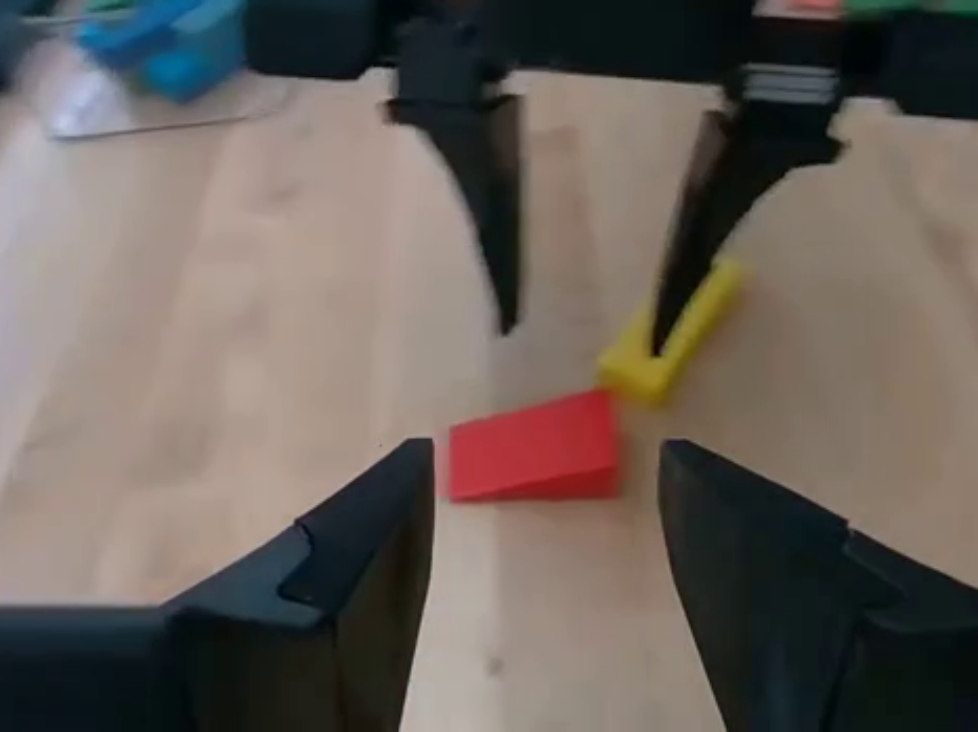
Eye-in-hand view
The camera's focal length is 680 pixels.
1. If the gripper's fingertips can go 5.7cm, is the red block seen at (536, 451) too far away to reach in a straight line? Yes or no?
Yes
2. Horizontally, is the yellow block seen at (639, 374) to the left or right of the gripper in the frame?
Right
